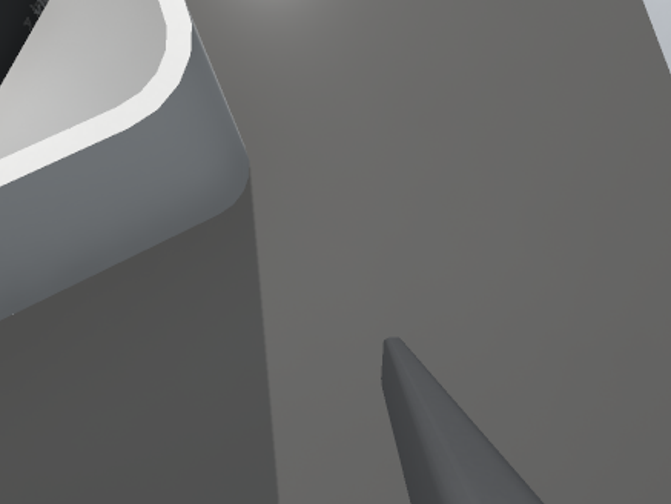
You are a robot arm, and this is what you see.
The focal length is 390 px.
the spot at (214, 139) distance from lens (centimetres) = 7.8
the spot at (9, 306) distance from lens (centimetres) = 10.0
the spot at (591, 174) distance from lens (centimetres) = 12.6
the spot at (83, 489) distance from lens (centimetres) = 10.4
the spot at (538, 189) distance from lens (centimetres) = 12.4
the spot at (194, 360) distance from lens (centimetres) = 11.0
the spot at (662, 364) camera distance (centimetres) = 12.0
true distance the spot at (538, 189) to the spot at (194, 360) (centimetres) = 11.6
